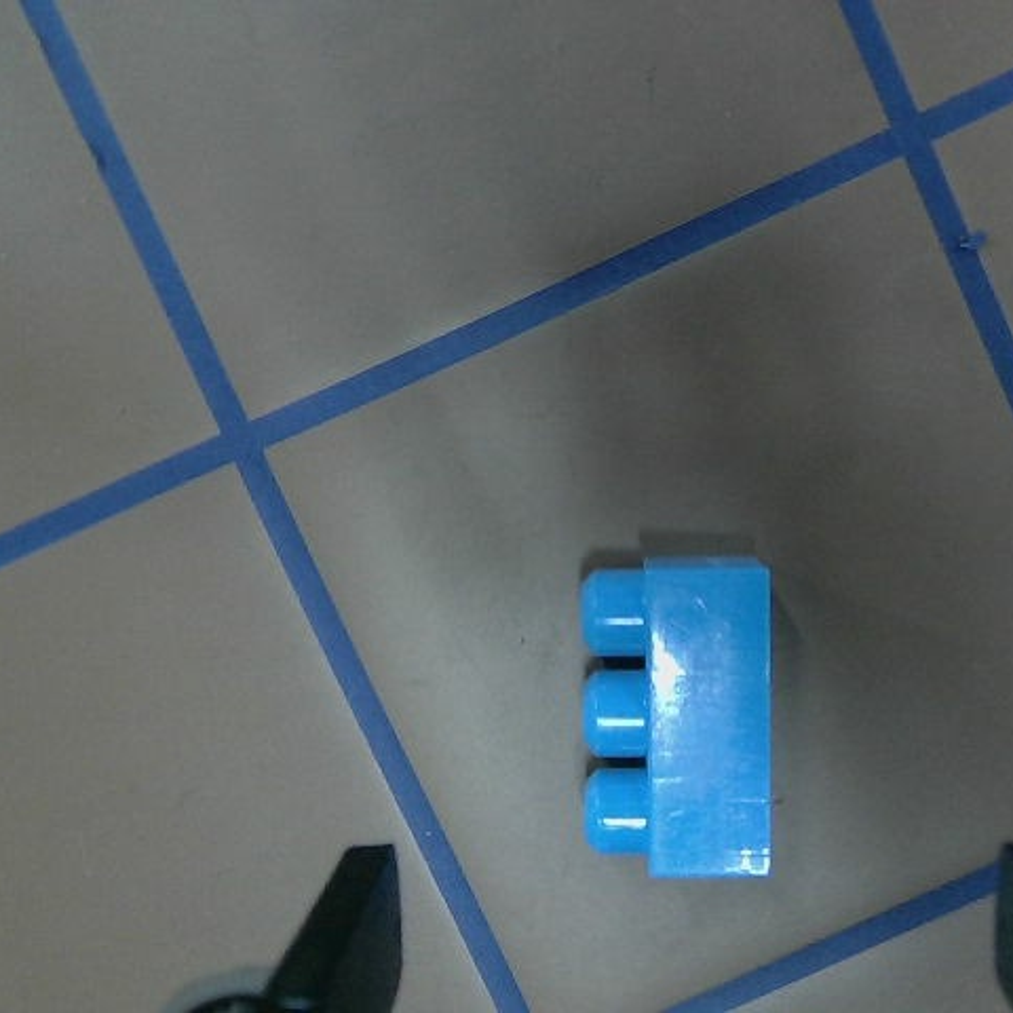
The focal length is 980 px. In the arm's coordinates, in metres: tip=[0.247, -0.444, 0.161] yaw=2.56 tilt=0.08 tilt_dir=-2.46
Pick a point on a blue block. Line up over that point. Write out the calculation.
Blue block: pixel (691, 716)
Where the gripper would land: (662, 686)
Error right in the image ~ 0.009 m
Error up in the image ~ -0.010 m
Image right, in the arm's axes = (cos(yaw), sin(yaw)) = (cos(2.56), sin(2.56)) = (-0.836, 0.549)
Image up, in the arm's axes = (-sin(yaw), cos(yaw)) = (-0.549, -0.836)
Move = error right * image right + error up * image up = 0.009 * (-0.836, 0.549) + (-0.010) * (-0.549, -0.836) = (-0.002, 0.013) m
New position = tip + move = (0.247, -0.444) + (-0.002, 0.013) = (0.245, -0.431) m
Distance to move = sqrt((-0.002)**2 + 0.013**2) = 0.013 m
Lined up before moving (within 0.02 m)? 0.013 < 0.02, so yes
